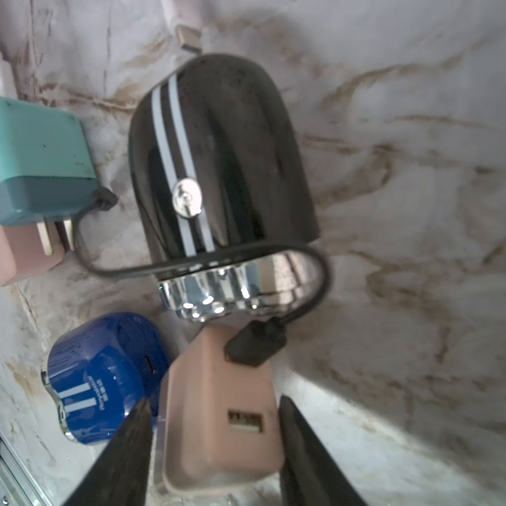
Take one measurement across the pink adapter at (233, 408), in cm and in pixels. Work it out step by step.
Physical size ≈ 3.8 cm
Edge pixels: (161, 410), (277, 407)
Apparent size = √((277 - 161)² + (410 - 407)²) = 116 px
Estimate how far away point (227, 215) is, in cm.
7.2
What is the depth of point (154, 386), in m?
0.124
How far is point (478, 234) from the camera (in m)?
0.072
